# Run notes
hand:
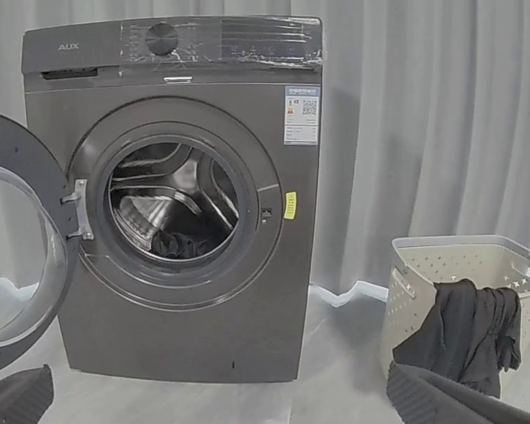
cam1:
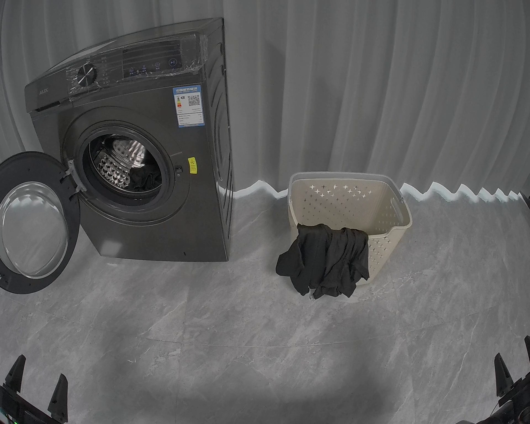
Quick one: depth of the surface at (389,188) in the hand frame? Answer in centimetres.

120.8 centimeters

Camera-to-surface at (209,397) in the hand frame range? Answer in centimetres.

82.0 centimeters

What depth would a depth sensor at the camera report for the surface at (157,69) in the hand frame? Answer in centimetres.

60.3 centimeters

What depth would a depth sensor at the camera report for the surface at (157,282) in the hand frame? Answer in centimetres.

75.2 centimeters

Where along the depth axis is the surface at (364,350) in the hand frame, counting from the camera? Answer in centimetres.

102.3 centimeters

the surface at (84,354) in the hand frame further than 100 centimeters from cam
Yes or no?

No

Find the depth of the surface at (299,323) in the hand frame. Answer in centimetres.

81.3 centimeters

